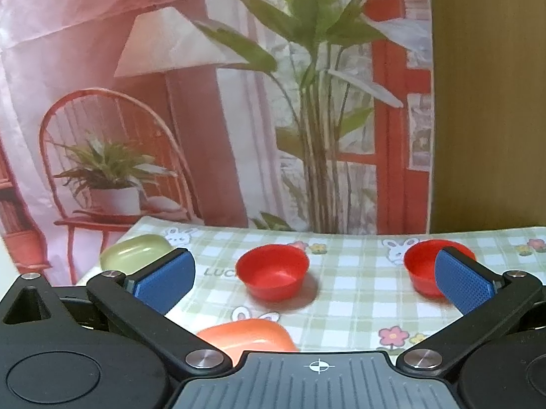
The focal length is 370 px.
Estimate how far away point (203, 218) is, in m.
0.83
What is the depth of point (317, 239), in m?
0.72
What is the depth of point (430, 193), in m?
0.70
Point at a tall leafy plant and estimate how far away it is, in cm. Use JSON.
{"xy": [313, 12], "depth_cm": 59.6}
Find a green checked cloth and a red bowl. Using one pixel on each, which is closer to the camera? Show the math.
Green checked cloth: pixel (357, 299), depth ≈ 55.2 cm
Red bowl: pixel (272, 272), depth ≈ 61.0 cm
Comparison: 55.2 < 61.0
Closer to the camera: green checked cloth
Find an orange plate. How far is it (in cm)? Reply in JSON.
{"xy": [256, 334], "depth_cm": 45.9}
